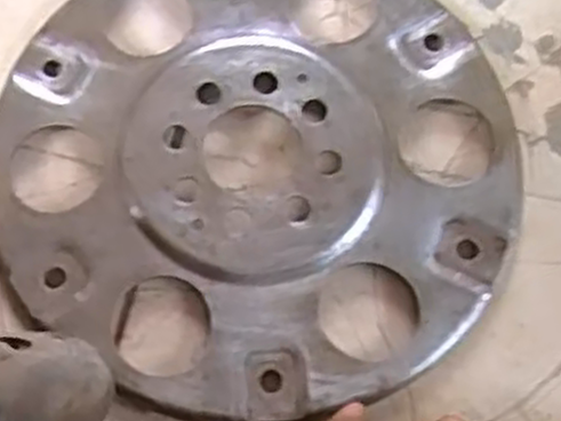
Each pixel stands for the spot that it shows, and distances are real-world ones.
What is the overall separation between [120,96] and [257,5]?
87 mm

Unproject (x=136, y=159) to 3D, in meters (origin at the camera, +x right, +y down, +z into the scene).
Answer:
(-0.072, -0.025, 0.459)

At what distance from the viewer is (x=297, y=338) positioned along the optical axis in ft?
1.42

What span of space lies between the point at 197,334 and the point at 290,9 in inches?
7.03

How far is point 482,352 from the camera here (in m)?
0.44

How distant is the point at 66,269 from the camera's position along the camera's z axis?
1.452ft

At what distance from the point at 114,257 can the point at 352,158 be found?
0.13m

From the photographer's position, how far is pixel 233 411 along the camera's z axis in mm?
419

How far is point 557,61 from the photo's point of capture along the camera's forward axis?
1.633 feet

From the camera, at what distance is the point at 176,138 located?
18.38 inches

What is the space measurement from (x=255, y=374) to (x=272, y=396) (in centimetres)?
1.4

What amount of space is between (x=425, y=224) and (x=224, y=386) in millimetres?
125

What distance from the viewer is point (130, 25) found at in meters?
0.50

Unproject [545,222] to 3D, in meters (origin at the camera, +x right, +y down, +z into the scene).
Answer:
(0.130, 0.006, 0.464)

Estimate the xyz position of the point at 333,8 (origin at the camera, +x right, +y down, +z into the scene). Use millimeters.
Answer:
(28, -108, 507)

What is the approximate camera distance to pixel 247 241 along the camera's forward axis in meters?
0.45

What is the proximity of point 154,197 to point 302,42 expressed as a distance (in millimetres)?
114

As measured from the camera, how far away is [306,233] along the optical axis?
445mm
